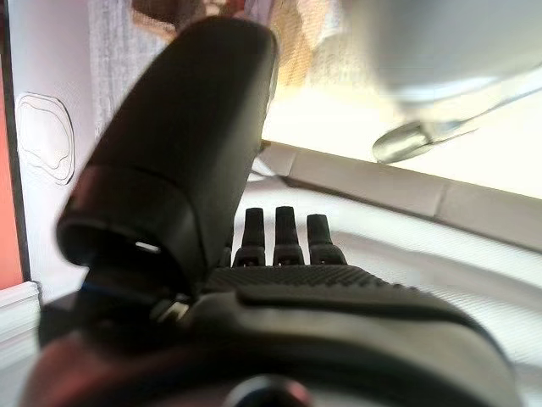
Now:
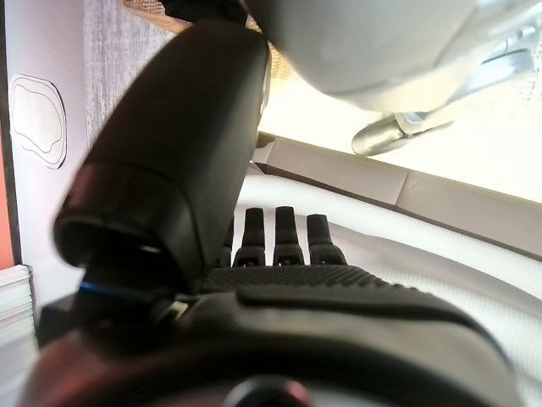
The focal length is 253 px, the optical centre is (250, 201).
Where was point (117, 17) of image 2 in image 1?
[123, 33]
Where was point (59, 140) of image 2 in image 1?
[67, 156]
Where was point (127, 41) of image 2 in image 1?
[134, 57]
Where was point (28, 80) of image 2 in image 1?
[35, 98]
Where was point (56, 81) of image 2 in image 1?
[63, 98]
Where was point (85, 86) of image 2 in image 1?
[92, 101]
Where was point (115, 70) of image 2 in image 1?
[123, 85]
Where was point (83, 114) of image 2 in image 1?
[92, 129]
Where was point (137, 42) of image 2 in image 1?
[144, 57]
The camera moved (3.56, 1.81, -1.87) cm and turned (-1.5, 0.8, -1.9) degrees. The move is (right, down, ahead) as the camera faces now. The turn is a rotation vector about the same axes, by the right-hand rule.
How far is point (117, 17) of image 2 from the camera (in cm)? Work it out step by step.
Same point in image 1: (123, 33)
Lens distortion: small
Without the rotation = (123, 33) rotated by (1.5, -0.8, 1.9) degrees = (122, 18)
Parallax in x = 122 - 117 = 5 px, too small to triangulate
Depth by eye ~ 125.2 cm
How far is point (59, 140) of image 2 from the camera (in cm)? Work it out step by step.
Same point in image 1: (67, 156)
Lens distortion: small
Without the rotation = (67, 156) rotated by (1.5, -0.8, 1.9) degrees = (62, 142)
Parallax in x = 62 - 59 = 3 px, too small to triangulate
Depth by eye ~ 178.9 cm
